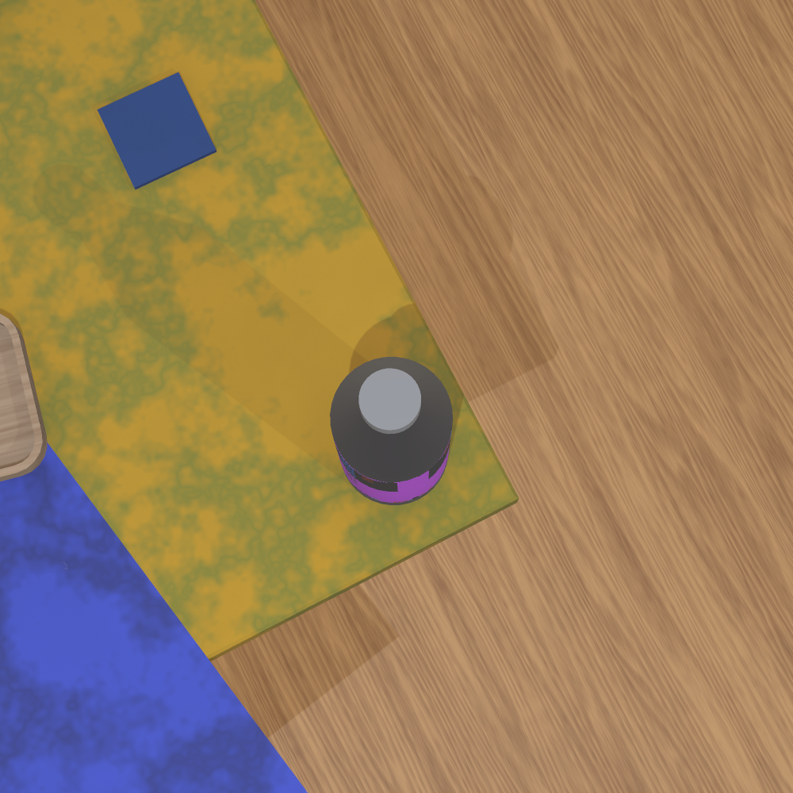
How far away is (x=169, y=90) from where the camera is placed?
1117 mm

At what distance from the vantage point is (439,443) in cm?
94.8

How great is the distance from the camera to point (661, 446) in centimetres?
188.6

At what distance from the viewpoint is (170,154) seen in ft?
3.644

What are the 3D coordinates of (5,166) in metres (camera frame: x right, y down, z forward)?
(-0.232, -0.136, 1.115)

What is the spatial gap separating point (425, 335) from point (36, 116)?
0.267 m

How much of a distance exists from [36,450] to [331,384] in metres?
0.173

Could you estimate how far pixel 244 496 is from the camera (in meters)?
1.082

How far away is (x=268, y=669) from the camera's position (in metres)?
1.854

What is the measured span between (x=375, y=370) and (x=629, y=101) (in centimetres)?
107.5

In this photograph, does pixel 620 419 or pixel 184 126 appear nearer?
pixel 184 126

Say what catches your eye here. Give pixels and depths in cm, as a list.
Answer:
- bottle (392,429): 89.7 cm

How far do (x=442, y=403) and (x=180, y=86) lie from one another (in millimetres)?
296

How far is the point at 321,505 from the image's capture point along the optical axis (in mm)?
1081

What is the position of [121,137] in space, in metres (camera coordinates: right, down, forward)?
(-0.163, -0.153, 1.113)

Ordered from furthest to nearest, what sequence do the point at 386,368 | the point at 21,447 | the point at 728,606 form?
the point at 728,606 > the point at 21,447 > the point at 386,368

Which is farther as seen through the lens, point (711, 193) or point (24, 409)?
point (711, 193)

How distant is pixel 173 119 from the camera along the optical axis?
43.86 inches
